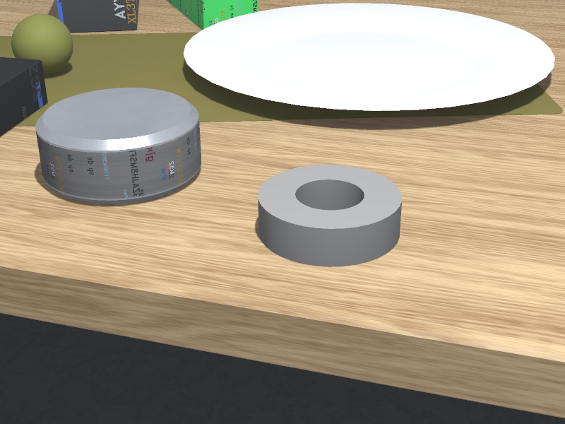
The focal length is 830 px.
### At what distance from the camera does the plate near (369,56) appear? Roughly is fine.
62 cm

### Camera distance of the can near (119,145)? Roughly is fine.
40 cm

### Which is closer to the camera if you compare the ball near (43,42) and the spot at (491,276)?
the spot at (491,276)

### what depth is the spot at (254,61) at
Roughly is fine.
61 cm

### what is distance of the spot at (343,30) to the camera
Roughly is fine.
69 cm

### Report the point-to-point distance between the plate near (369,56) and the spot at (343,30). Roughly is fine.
7 cm

